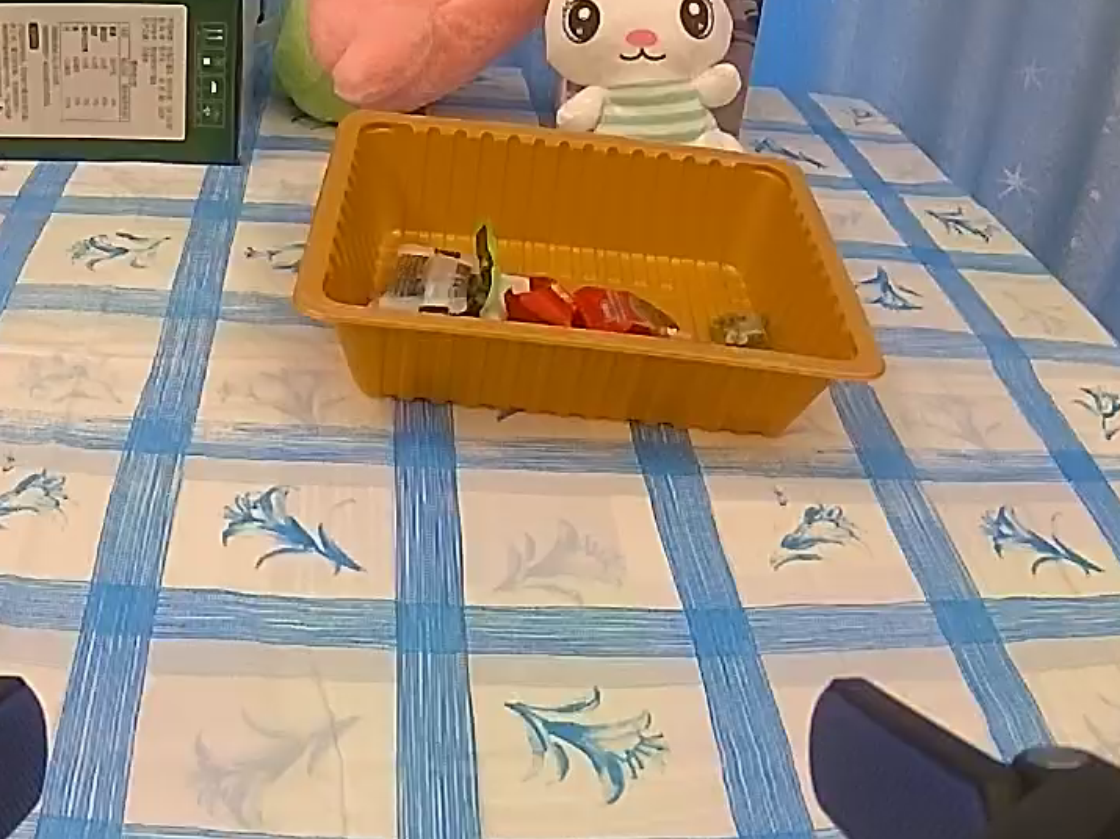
- Would it be false to say the white bunny plush at pixel x=638, y=32 is to the left of the pink plush at pixel x=395, y=18 from the camera's view?
[A] yes
[B] no
- A
- Does nudging the white bunny plush at pixel x=638, y=32 toward the right edge of the picture mean closing in on the pink plush at pixel x=395, y=18 sideways?
[A] yes
[B] no
- B
